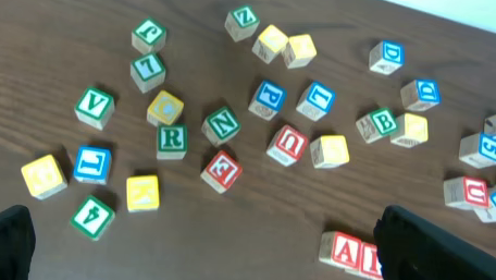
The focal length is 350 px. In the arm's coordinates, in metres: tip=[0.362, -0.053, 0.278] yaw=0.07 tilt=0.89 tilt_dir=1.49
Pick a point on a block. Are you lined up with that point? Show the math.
Block: at (223, 170)
Spot straight below the gripper: (148, 249)
Offset right in the picture ≈ 0.070 m
Offset up in the picture ≈ 0.075 m
Picture right, in the arm's axes = (cos(yaw), sin(yaw)) = (cos(0.07), sin(0.07)) = (0.998, 0.070)
Picture up, in the arm's axes = (-sin(yaw), cos(yaw)) = (-0.070, 0.998)
Move = offset right × picture right + offset up × picture up = 0.070 × (0.998, 0.070) + 0.075 × (-0.070, 0.998) = (0.065, 0.080) m
New position = tip + move = (0.362, -0.053) + (0.065, 0.080) = (0.427, 0.027) m
Distance to move = √(0.065² + 0.080²) = 0.103 m
Lined up (within 0.02 m)? 0.103 ≥ 0.02, so no
